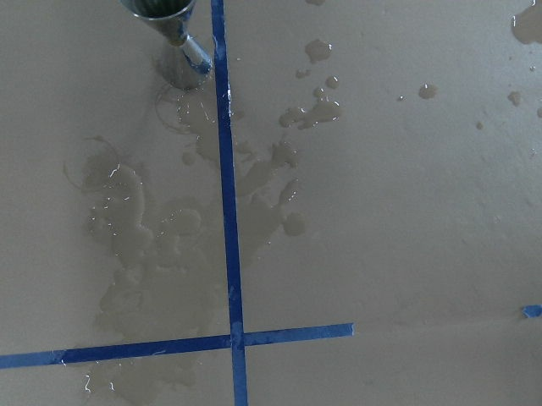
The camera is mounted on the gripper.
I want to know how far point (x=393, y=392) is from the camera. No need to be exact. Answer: ~317 millimeters.
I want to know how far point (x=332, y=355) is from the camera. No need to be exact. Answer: ~314 millimeters.
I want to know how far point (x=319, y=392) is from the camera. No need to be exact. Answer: ~312 millimeters.
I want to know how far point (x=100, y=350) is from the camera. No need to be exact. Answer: ~300 millimeters.
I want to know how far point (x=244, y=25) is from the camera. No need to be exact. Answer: ~322 millimeters.
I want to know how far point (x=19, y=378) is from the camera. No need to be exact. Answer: ~294 millimeters.
